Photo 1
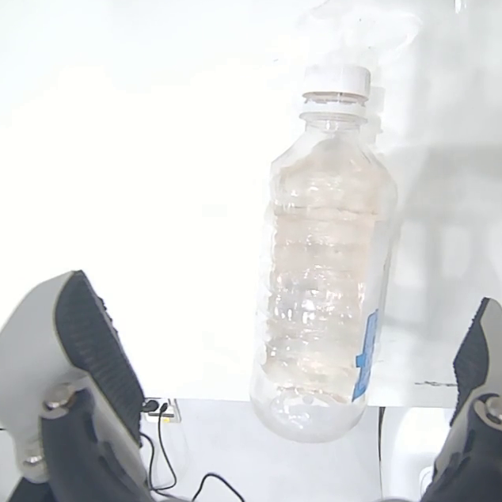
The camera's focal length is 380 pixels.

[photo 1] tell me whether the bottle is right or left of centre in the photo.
right
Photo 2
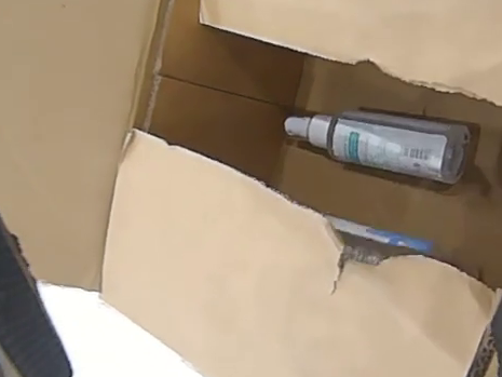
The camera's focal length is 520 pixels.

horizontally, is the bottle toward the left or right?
right
